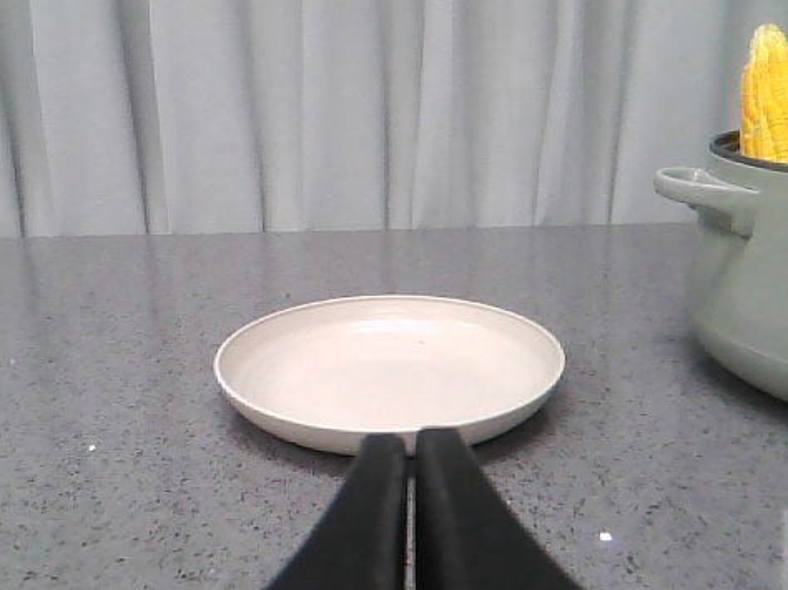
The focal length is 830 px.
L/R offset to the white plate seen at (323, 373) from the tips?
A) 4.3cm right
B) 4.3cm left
B
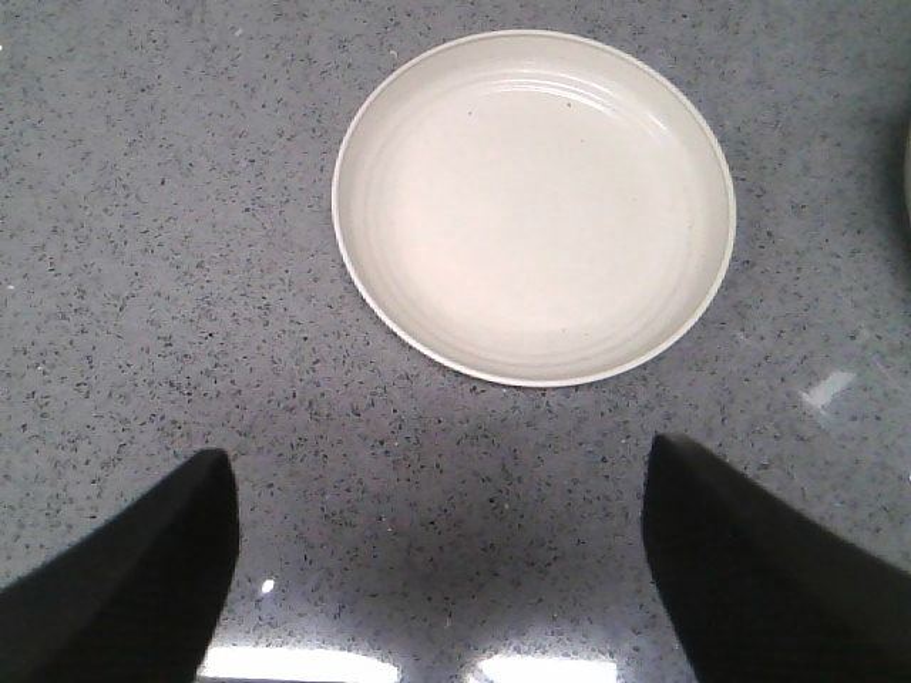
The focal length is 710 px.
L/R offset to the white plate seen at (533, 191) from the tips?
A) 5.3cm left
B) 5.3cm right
B
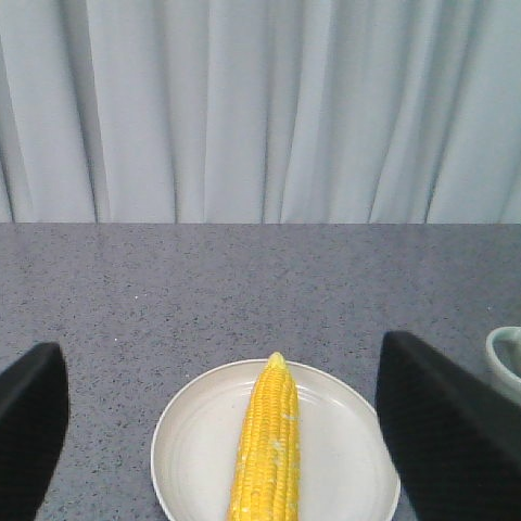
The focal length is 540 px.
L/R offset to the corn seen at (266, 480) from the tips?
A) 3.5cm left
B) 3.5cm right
B
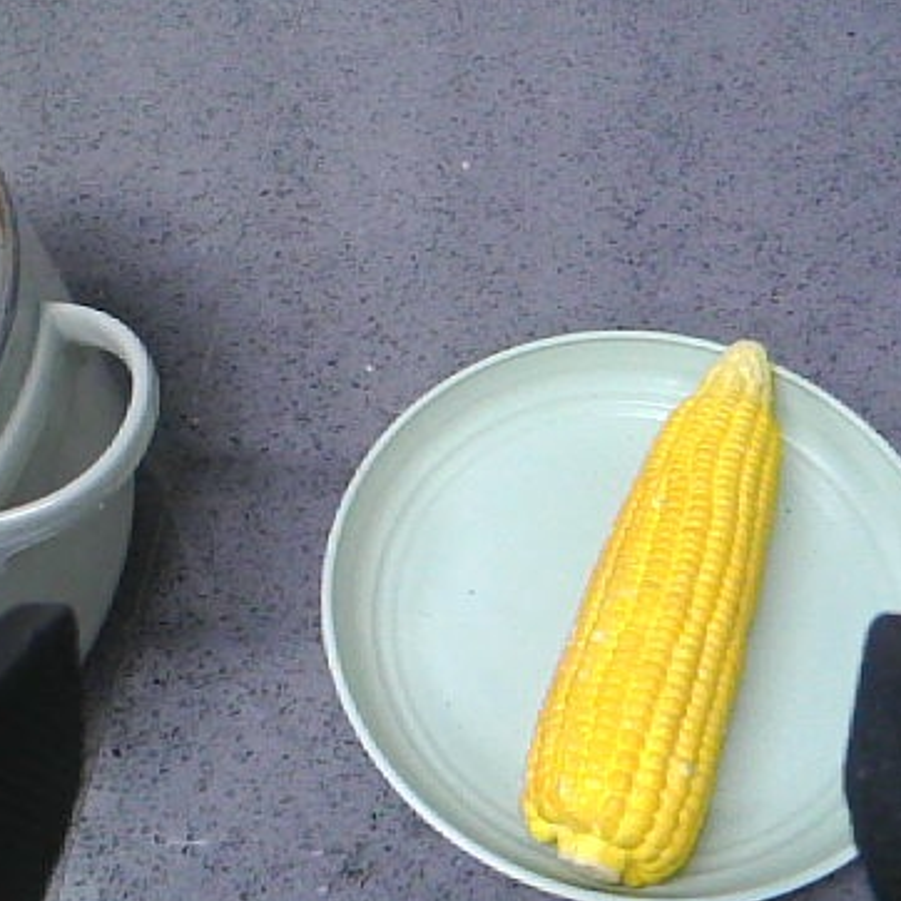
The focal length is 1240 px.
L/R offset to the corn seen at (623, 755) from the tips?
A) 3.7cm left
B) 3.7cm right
B
